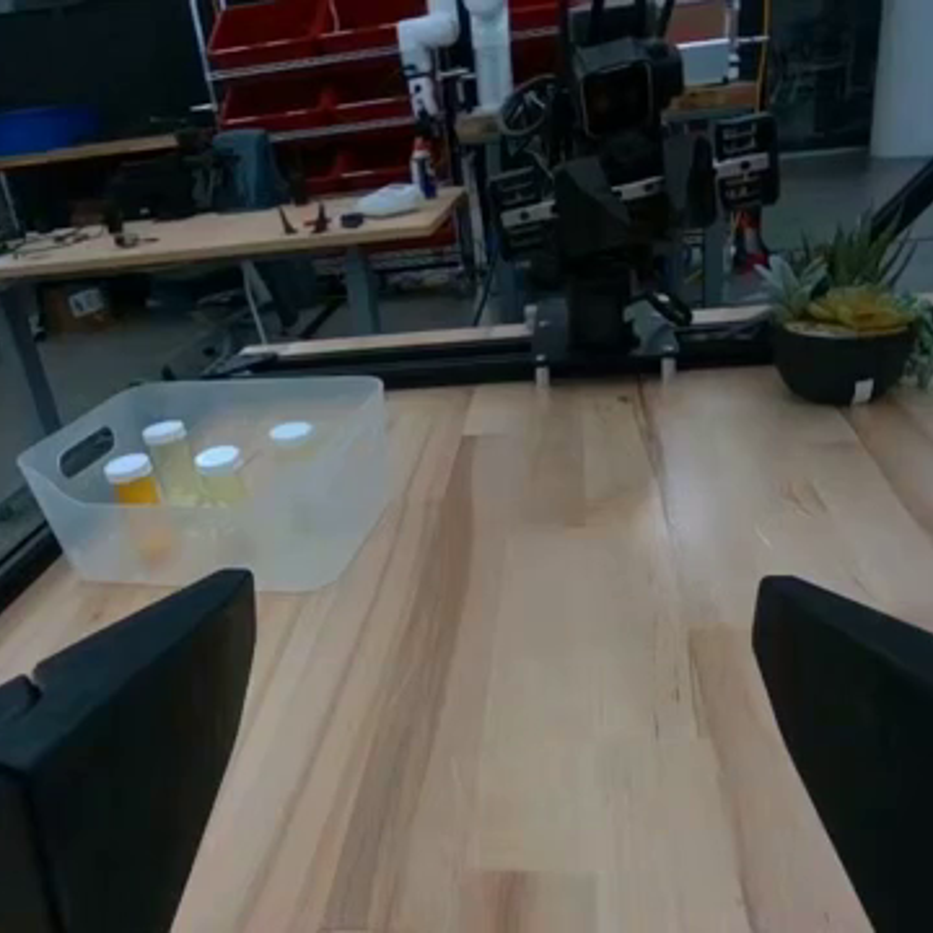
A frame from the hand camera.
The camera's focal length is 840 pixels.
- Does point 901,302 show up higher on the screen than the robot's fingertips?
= yes
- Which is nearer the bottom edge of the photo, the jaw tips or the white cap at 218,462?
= the jaw tips
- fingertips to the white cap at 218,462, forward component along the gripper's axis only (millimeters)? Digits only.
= 359
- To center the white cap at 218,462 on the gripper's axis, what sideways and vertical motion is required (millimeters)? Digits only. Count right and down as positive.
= -143, 103
